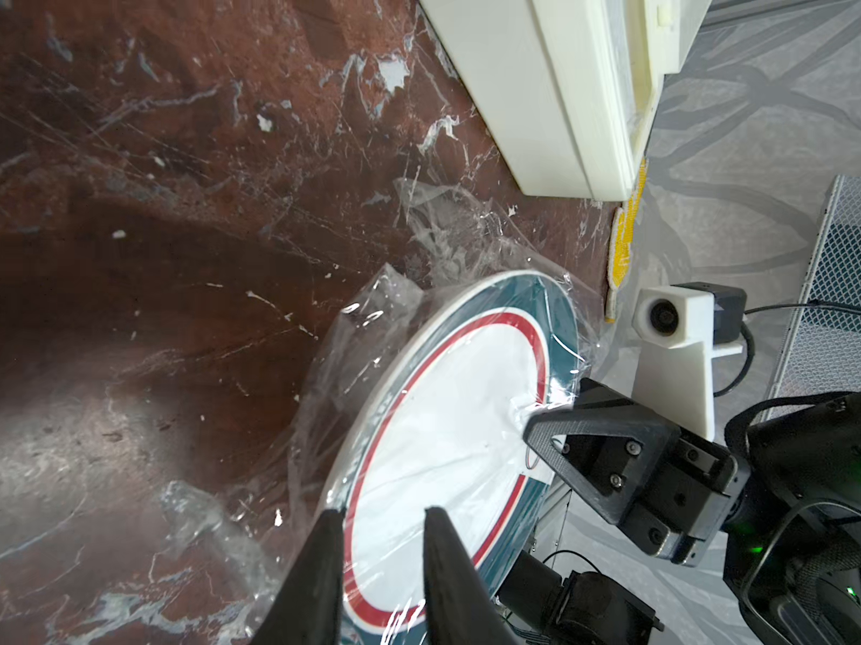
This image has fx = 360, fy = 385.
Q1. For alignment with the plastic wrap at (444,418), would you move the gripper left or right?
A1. Right

